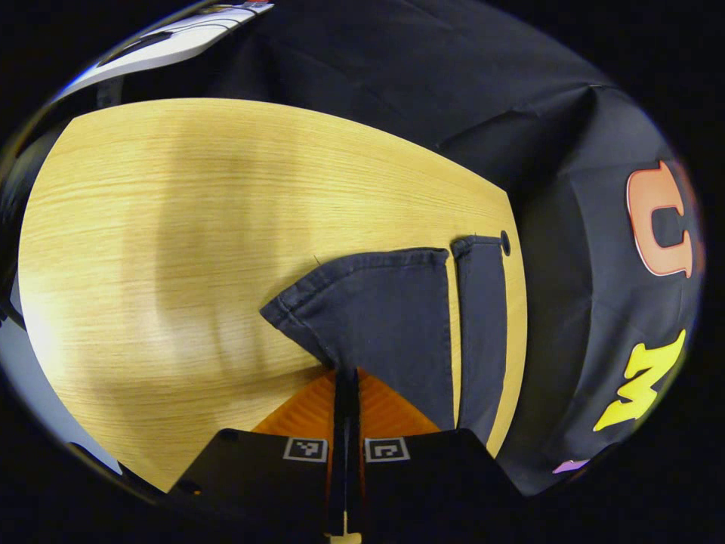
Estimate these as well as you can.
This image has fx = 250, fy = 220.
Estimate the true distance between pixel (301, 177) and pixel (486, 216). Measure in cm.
About 35.1 centimeters.
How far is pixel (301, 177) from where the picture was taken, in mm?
Somewhere near 167 millimeters.
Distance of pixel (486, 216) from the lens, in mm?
Pixel (486, 216) sits about 387 millimeters away.
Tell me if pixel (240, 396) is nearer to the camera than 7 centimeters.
No.
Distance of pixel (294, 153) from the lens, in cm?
Somewhere near 16.5 centimeters.
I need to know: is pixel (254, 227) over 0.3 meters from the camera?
No.
